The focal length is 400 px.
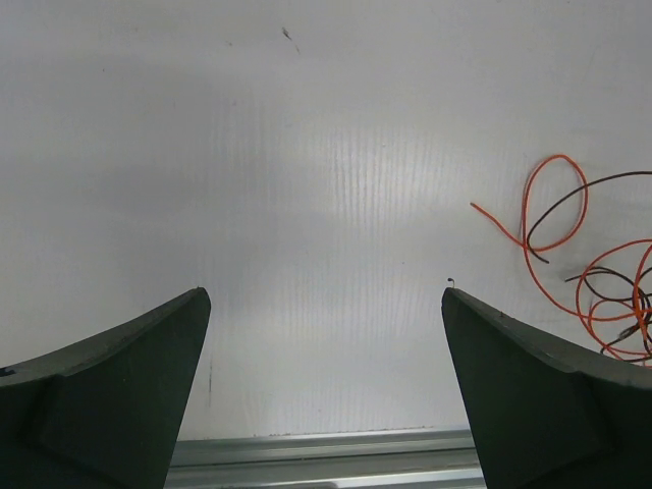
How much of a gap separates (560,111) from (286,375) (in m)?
0.266

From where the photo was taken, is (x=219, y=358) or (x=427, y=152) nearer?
(x=427, y=152)

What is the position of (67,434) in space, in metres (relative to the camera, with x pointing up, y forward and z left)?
(-0.032, 0.071, 0.044)

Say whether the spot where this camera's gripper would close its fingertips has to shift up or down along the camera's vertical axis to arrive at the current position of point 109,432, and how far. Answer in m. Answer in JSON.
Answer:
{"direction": "down", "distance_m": 0.020}

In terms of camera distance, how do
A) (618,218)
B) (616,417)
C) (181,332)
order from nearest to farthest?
(616,417)
(181,332)
(618,218)

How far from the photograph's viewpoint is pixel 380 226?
26.6 centimetres

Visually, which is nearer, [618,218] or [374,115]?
[374,115]

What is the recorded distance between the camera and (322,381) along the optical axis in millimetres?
292

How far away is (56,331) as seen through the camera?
10.29 inches

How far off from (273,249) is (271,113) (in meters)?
0.085

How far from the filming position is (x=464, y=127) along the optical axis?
0.842 ft

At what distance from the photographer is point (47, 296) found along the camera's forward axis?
25.4 cm

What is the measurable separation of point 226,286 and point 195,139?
0.096m

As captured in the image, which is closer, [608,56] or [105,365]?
[105,365]

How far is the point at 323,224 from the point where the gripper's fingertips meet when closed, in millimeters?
118

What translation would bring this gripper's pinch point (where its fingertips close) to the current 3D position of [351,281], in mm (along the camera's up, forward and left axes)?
(-2, 125, -28)

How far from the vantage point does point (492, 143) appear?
261mm

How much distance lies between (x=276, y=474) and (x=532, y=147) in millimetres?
303

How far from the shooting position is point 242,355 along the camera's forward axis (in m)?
0.280

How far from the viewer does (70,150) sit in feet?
0.766

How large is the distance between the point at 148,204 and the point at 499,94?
237mm

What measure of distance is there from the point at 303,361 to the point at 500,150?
201mm

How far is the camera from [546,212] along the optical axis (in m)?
0.278

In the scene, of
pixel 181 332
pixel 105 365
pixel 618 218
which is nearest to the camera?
pixel 105 365

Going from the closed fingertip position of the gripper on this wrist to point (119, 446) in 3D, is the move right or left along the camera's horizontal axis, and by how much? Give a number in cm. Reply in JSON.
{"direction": "left", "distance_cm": 4.1}

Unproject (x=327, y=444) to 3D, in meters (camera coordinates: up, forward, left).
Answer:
(-0.149, 0.309, -0.012)

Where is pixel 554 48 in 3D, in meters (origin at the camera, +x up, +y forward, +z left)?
(0.135, 0.251, -0.160)
